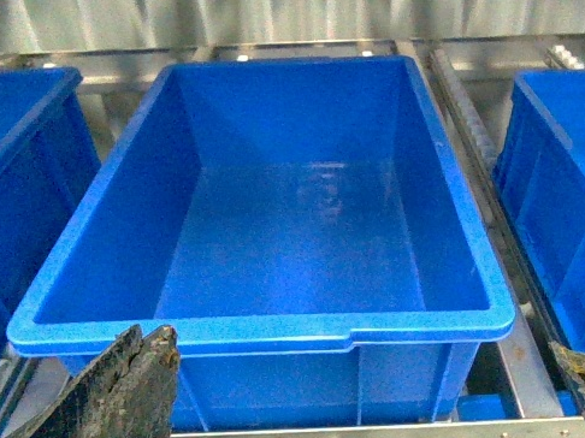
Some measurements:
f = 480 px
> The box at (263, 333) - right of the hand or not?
no
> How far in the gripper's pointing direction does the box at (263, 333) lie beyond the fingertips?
16.3 centimetres or so.
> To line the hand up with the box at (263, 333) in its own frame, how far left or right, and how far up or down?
Shift 6.0 centimetres to the left and 14.3 centimetres down.
